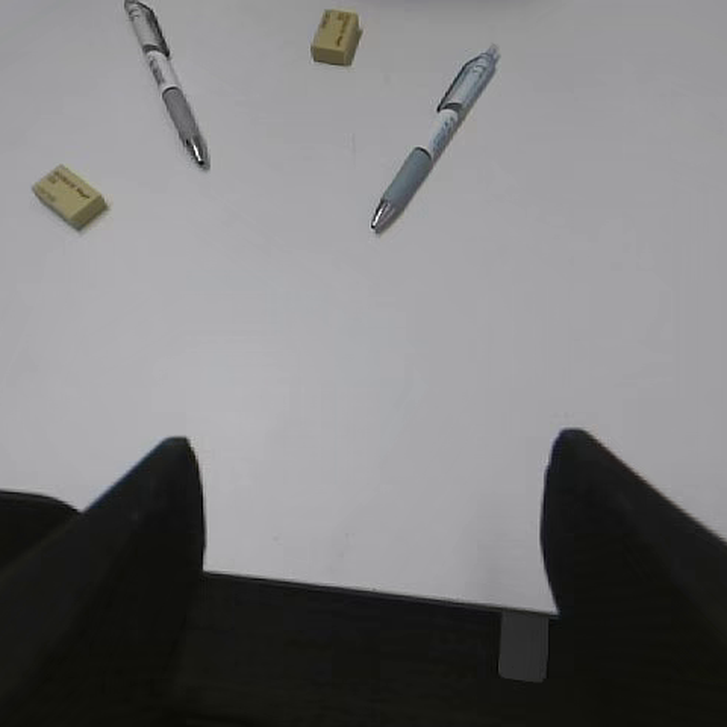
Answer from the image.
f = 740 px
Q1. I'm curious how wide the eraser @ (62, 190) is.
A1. 0.021 m

